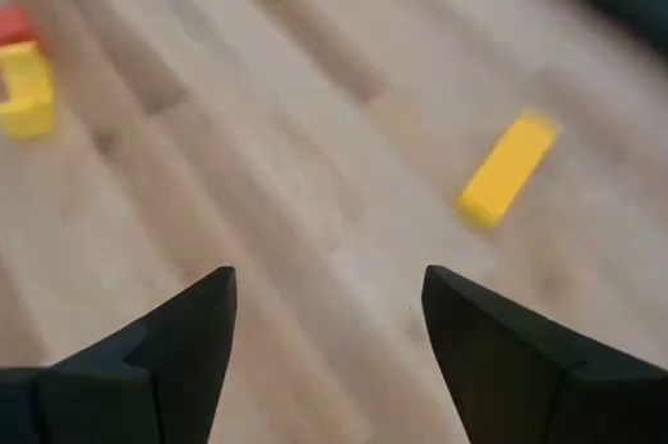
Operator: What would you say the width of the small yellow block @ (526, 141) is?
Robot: 2.8 centimetres.
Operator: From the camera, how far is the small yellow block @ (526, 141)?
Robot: 28.3 centimetres.
